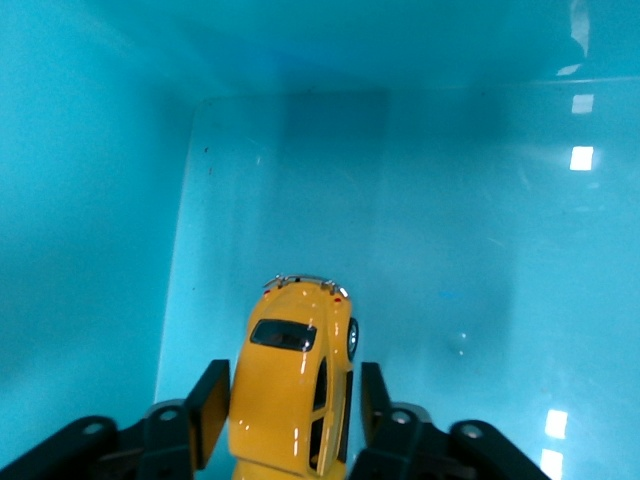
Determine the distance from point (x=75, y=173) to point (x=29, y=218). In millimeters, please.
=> ~26mm
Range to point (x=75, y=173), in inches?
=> ~6.3in
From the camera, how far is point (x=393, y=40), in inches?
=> ~6.0in
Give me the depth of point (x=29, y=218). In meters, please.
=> ~0.145m
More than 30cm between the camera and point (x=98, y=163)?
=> no
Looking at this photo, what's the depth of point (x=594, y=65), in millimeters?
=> ~149mm
